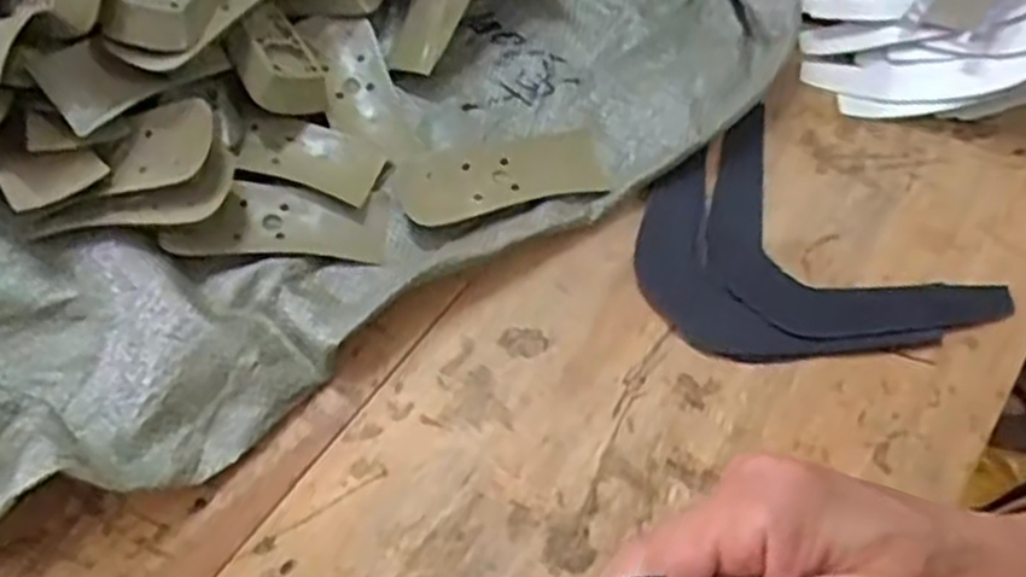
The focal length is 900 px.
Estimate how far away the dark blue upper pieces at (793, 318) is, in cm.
44.6
